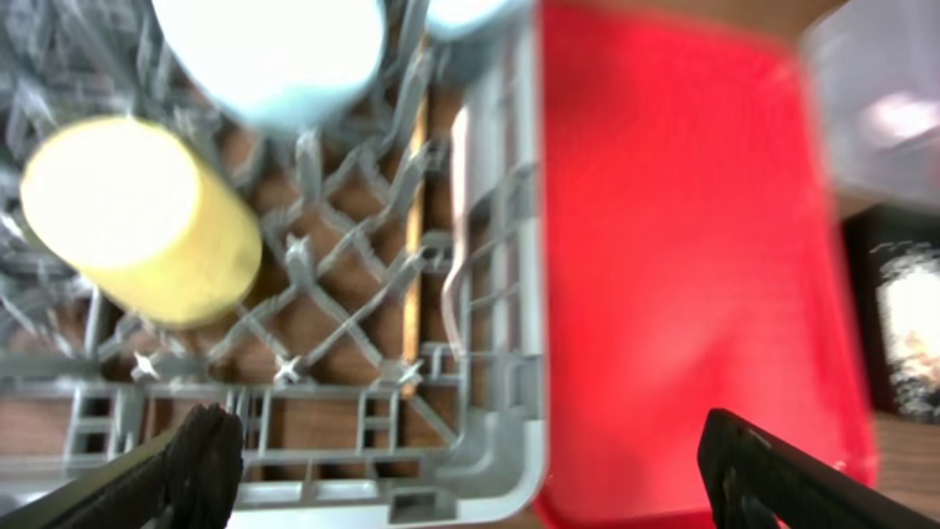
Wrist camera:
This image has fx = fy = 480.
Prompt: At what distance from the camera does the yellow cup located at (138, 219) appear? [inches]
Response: About 6.7 in

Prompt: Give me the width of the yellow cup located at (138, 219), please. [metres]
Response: About 0.061 m

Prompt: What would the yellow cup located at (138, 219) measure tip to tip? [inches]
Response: About 4.2 in

